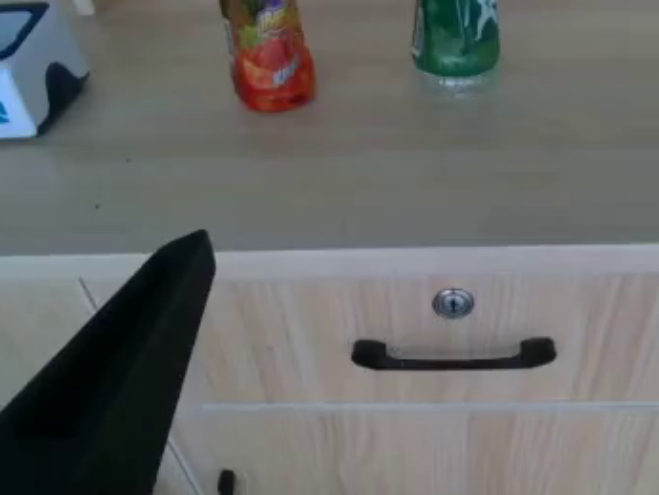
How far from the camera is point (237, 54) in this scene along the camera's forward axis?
1.302ft

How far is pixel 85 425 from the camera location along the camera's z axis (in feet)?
0.26

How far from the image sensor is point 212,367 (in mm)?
335

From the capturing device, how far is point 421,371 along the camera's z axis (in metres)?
0.32

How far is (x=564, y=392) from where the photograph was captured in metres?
0.33

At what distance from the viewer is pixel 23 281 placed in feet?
1.00
